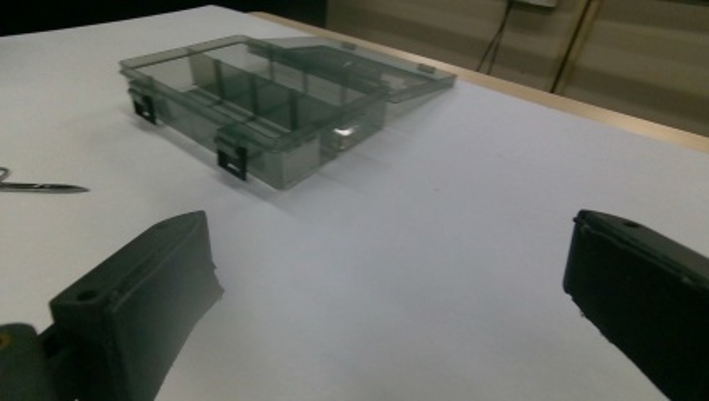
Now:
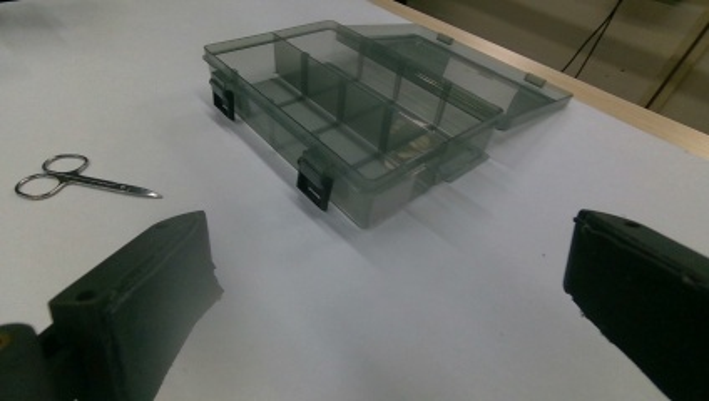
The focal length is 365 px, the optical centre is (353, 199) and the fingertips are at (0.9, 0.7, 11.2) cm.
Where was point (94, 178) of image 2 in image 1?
[17, 183]
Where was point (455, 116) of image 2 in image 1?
[355, 97]
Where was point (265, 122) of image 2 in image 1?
[185, 122]
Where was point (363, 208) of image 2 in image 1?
[276, 169]
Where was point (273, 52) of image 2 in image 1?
[189, 65]
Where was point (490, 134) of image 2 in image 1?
[385, 107]
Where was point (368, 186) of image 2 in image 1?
[275, 145]
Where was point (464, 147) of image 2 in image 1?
[359, 113]
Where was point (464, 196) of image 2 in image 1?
[369, 157]
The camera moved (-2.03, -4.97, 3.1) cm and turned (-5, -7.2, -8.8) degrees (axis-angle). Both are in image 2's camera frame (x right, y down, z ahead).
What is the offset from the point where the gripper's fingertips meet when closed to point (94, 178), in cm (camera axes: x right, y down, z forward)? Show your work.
Same point in image 1: (17, 183)
Lens distortion: small
Without the rotation = (17, 183) rotated by (5, 7.2, 8.8) degrees = (98, 110)
Shift in y = 110 - 178 = -68 px
Pixels from centre = 110 - 199 = -89 px
Depth = (focal length * move down - pixels from centre * move ahead) / shift = (365 * (-4.97) - (-89) * 3.1) / (-68) = (-1814.05 - (-275.9)) / (-68) = -1538.15 / (-68) = 22.6 cm
Right of the camera ≈ -16.3 cm
Down from the camera ≈ -1.4 cm
From the fingertips = (right, down, depth) - fingertips = (-16.3, -1.4, 22.6) - (0.9, 0.7, 11.2) = (-17.2, -2.1, 11.4) cm
Would closing now pinch that exact spot? no
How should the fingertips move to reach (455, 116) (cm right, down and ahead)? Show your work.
Same point in image 1: (355, 97)
Lens distortion: small
Without the rotation = (355, 97) rotated by (5, 7.2, 8.8) degrees = (421, 66)
Shift in y = 66 - 116 = -50 px
Pixels from centre = 66 - 199 = -133 px
Depth = (focal length * move down - pixels from centre * move ahead) / shift = (365 * (-4.97) - (-133) * 3.1) / (-50) = (-1814.05 - (-412.3)) / (-50) = -1401.75 / (-50) = 28.0 cm
Right of the camera = (x - centre x) * depth / focal length = (455 - 353) * 28.0 / 365 = 7.8 cm
Down from the camera = (y - centre y) * depth / focal length = (116 - 199) * 28.0 / 365 = -6.4 cm
From the fingertips = (right, down, depth) - fingertips = (7.8, -6.4, 28.0) - (0.9, 0.7, 11.2) = (6.9, -7.1, 16.8) cm
Would closing now pinch that exact spot? no
